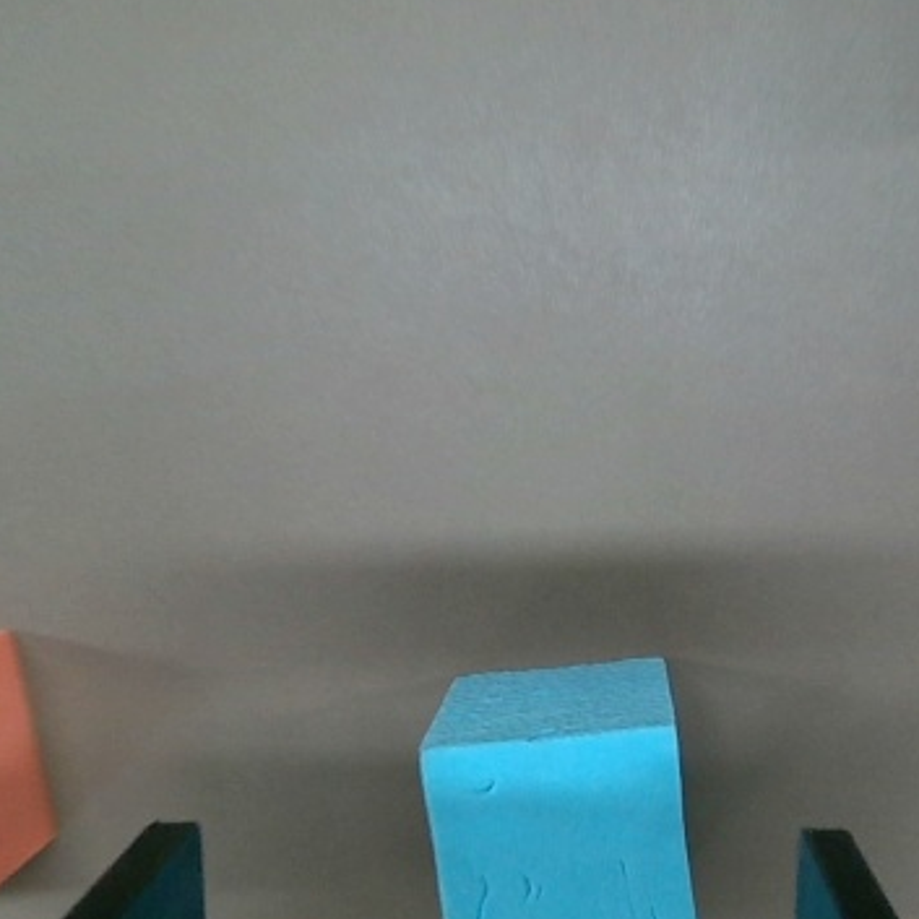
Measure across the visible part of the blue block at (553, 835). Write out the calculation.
Real size ~ 5.5 cm
Edges: (436, 849), (681, 821)
Size in the image = sqrt((681 - 436)**2 + (849 - 821)**2) = 247 px
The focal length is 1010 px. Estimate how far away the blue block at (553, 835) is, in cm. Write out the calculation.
Distance from the camera = focal length * real size / size in the image = 1010 * 5.5 / 247 = 22.5 cm
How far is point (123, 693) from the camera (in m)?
0.284
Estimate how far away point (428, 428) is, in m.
0.276
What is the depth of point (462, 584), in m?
0.279
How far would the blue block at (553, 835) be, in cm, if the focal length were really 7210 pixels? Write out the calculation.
Distance from the camera = focal length * real size / size in the image = 7210 * 5.5 / 247 = 160.5 cm
